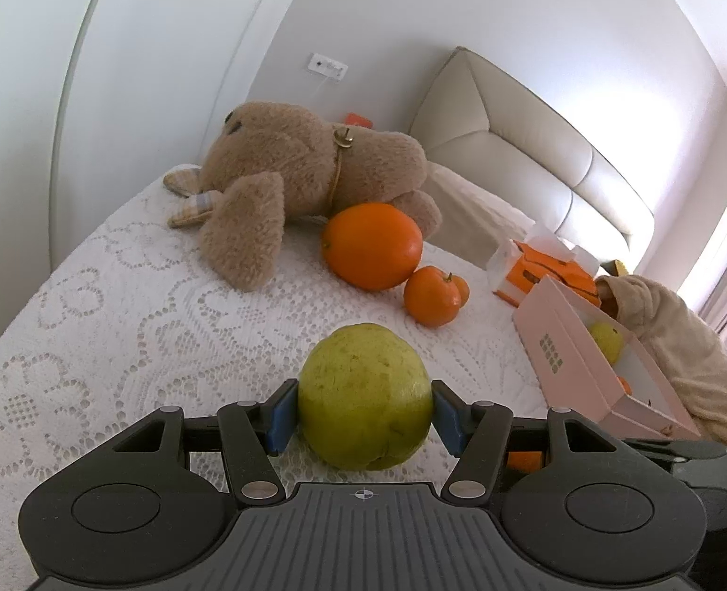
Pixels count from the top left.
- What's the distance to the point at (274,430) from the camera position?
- 0.10 meters.
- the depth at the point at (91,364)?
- 0.12 meters.
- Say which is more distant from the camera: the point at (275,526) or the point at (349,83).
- The point at (349,83).
